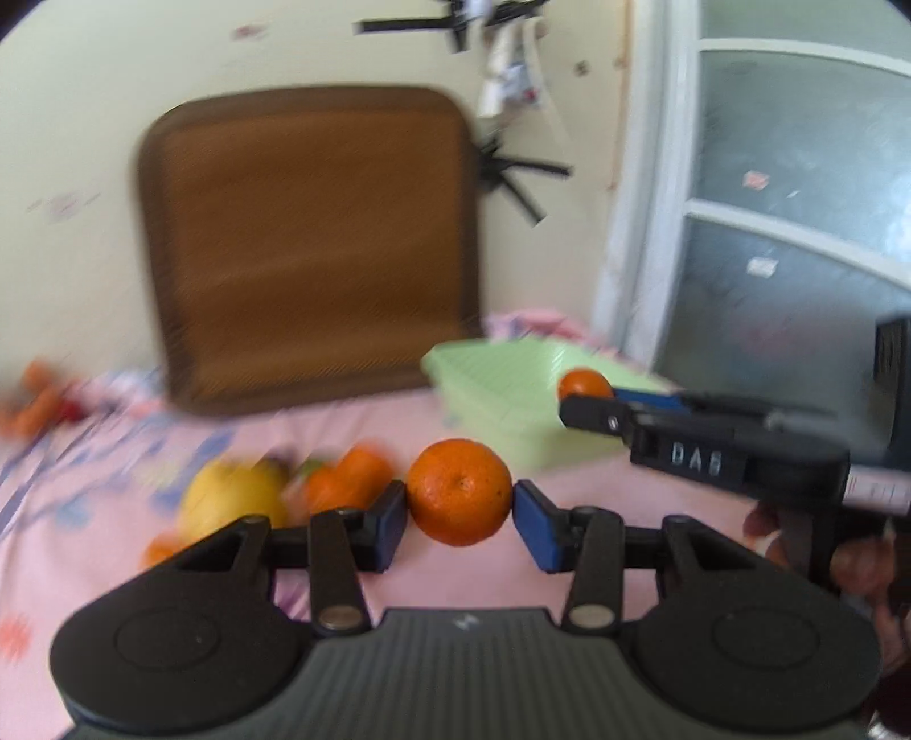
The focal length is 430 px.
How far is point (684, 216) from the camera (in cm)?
53.3
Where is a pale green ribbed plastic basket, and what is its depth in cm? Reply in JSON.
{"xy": [501, 381], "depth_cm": 44.2}
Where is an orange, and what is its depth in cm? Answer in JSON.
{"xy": [460, 486], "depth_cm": 14.2}
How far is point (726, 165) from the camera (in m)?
0.453
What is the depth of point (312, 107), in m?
0.347
